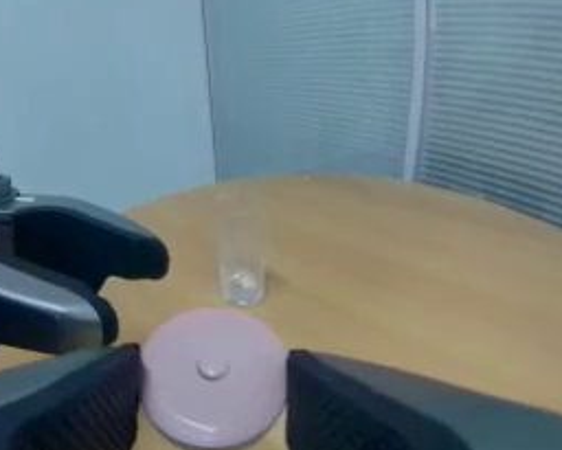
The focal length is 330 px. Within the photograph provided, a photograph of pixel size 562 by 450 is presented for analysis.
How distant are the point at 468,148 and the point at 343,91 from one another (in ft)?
1.39

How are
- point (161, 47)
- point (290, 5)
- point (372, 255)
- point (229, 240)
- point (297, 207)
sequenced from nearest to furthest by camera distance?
1. point (229, 240)
2. point (372, 255)
3. point (297, 207)
4. point (290, 5)
5. point (161, 47)

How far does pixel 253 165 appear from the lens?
1.50 metres

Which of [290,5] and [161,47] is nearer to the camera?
[290,5]

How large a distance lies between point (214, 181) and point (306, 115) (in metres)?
0.79

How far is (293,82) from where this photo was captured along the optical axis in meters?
1.16

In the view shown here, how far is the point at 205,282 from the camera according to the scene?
43.5cm

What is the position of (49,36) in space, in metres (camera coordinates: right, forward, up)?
(-0.959, 1.032, 0.793)

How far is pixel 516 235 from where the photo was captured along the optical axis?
1.823 ft

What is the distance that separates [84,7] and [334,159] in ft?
4.08

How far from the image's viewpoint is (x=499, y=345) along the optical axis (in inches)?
13.70

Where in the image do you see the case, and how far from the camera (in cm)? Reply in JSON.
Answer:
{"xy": [216, 378], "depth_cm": 10.4}

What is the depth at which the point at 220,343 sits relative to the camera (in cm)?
11.1

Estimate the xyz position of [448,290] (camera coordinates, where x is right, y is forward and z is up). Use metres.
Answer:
(0.224, 0.431, -0.089)

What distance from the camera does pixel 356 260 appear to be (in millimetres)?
492

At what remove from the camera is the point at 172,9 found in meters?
1.29

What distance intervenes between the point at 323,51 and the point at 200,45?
752 mm

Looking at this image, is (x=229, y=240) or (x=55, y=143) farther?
(x=55, y=143)
